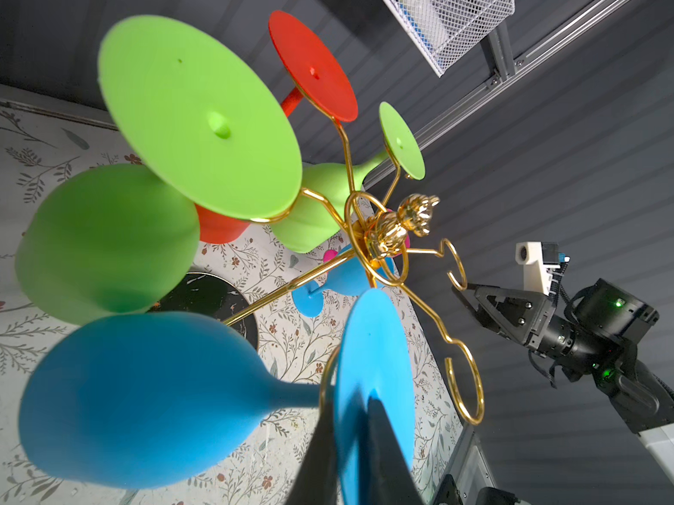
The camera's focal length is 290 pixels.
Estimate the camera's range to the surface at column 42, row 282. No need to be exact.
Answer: 16 cm
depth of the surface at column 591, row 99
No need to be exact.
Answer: 60 cm
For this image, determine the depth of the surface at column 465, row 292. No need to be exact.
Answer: 48 cm
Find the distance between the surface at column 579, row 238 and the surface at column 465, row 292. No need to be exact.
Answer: 38 cm
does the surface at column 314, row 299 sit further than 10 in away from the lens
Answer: yep
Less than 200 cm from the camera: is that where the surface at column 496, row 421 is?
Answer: yep
